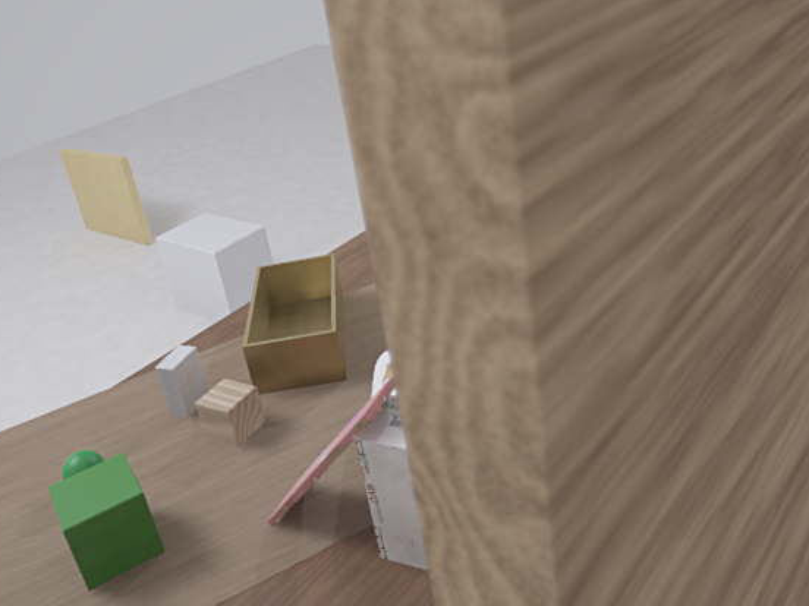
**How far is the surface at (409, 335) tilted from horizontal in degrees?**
~90°

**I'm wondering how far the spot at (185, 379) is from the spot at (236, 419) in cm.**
~9 centimetres

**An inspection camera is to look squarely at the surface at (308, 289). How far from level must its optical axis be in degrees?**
~0°

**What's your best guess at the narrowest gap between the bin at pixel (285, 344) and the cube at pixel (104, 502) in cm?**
~17 centimetres

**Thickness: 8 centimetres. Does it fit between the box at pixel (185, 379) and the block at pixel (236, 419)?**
nope

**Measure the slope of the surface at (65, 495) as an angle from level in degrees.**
~0°

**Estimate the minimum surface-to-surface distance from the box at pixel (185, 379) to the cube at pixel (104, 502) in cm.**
~13 centimetres

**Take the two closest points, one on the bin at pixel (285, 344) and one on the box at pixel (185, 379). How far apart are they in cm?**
~5 centimetres

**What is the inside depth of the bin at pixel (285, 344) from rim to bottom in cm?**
~6 centimetres

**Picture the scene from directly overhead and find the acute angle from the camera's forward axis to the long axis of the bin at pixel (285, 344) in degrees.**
~1°

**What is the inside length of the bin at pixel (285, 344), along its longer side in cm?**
~18 centimetres

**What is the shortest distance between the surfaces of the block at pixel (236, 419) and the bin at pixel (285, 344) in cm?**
~3 centimetres

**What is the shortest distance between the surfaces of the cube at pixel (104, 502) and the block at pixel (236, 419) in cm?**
~10 centimetres

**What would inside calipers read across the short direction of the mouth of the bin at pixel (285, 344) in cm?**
~9 centimetres

